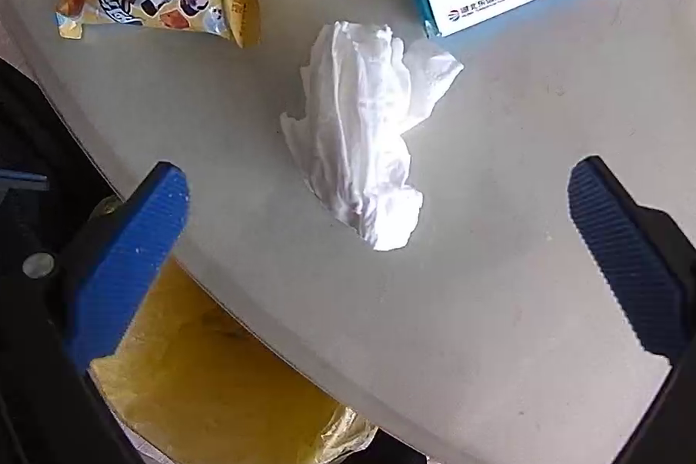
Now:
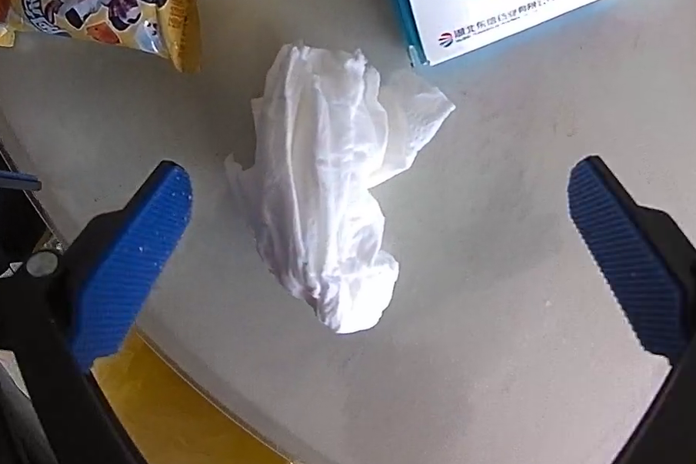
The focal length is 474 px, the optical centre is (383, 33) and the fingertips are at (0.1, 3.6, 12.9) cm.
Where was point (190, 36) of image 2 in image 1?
[249, 19]
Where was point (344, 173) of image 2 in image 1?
[378, 115]
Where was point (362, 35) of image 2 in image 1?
[388, 13]
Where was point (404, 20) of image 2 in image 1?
[421, 0]
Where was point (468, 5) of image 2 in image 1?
out of view
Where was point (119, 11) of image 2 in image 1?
[190, 0]
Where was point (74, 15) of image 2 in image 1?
[150, 4]
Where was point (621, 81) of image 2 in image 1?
[603, 51]
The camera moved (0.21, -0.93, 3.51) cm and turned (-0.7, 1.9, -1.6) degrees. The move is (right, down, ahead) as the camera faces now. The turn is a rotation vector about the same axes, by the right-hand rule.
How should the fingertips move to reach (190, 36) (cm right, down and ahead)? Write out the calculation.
Same point in image 1: (249, 19)
Lens distortion: too large to triangulate
Depth ≈ 12.6 cm
Right of the camera ≈ -5.4 cm
Down from the camera ≈ 0.1 cm
From the fingertips = (right, down, depth) - fingertips = (-5.4, 0.1, 12.6) - (0.1, 3.6, 12.9) = (-5.5, -3.5, -0.3) cm
Is that point where the fingertips would close? no
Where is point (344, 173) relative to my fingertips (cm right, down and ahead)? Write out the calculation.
Same point in image 1: (378, 115)
Lens distortion: small
Corrected for the turn = (378, 115) rotated by (0.7, -1.9, 1.6) degrees = (360, 109)
Parallax in y = 109 - 173 = -64 px
Pixels from centre = 109 - 33 = 76 px
Depth = (focal length * move down - pixels from centre * move ahead) / parallax = (474 * (-0.93) - 76 * 3.51) / (-64) = (-440.82 - 266.76) / (-64) = -707.58 / (-64) = 11.1 cm
Right of the camera = (x - centre x) * depth / focal length = (344 - 383) * 11.1 / 474 = -0.9 cm
Down from the camera = (y - centre y) * depth / focal length = (173 - 33) * 11.1 / 474 = 3.3 cm
From the fingertips = (right, down, depth) - fingertips = (-0.9, 3.3, 11.1) - (0.1, 3.6, 12.9) = (-1.0, -0.3, -1.8) cm
Is that point where the fingertips would close? yes
